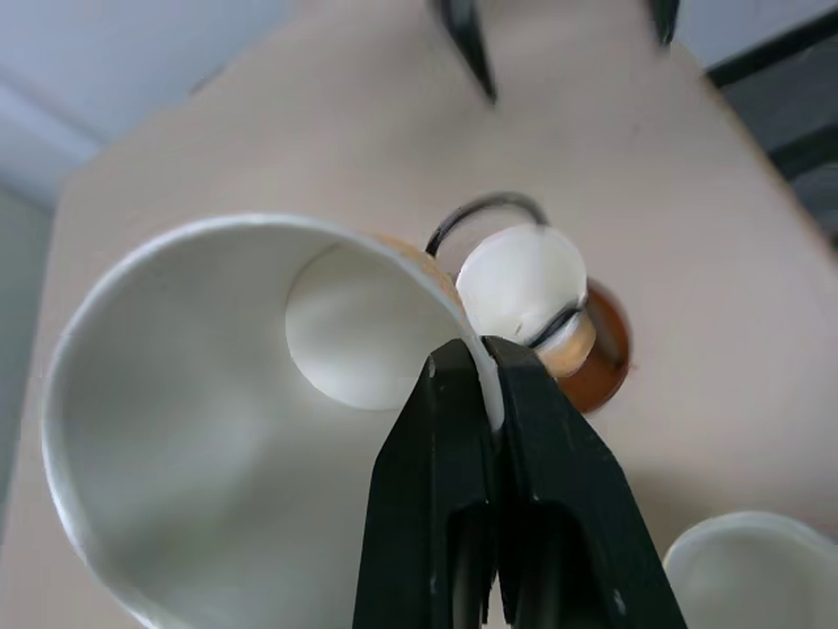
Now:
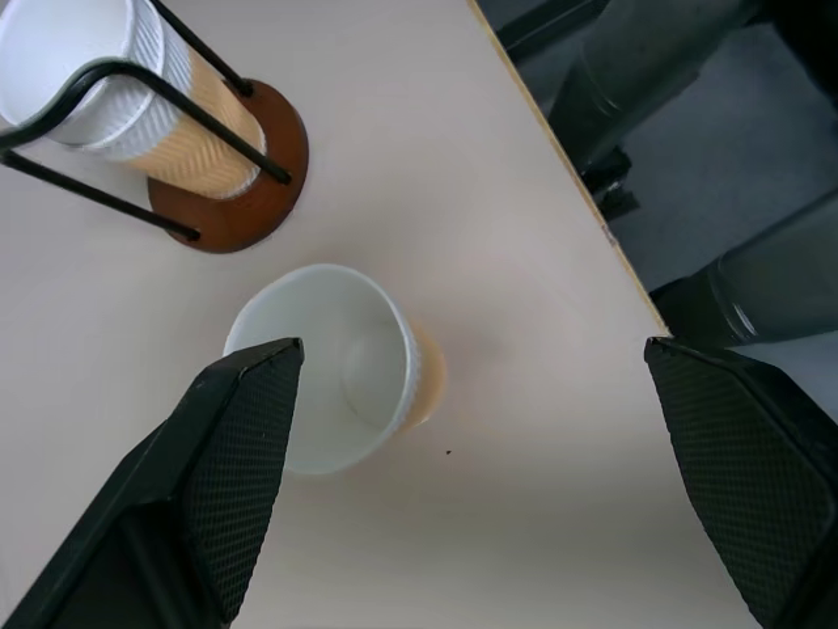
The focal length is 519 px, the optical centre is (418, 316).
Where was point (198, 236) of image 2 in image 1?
hidden
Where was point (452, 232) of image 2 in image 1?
[768, 447]
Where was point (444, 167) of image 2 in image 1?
[759, 384]
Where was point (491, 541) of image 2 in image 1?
out of view
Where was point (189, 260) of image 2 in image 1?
hidden
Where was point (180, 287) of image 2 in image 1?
hidden
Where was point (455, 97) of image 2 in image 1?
[770, 322]
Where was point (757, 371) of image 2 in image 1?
on the gripper
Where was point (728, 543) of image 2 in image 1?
on the gripper
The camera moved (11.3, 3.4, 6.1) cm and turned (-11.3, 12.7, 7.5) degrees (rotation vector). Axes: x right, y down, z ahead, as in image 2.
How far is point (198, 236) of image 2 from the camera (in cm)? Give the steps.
In image 1: hidden, so can't triangulate
Depth ≈ 29.0 cm
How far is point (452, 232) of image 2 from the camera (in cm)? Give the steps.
In image 1: (768, 447)
Lens distortion: small
Corrected for the turn = (768, 447) rotated by (11.3, -12.7, -7.5) degrees = (621, 300)
Parallax in x = 621 − 452 = 169 px
Pixels from centre = 621 − 418 = 203 px
Depth = (focal length × move right − pixels from centre × move ahead) / parallax = (519 × 11.3 − 203 × 6.1) / 169 = (5864.7 − 1238.3) / 169 = 4626.4 / 169 = 27.4 cm
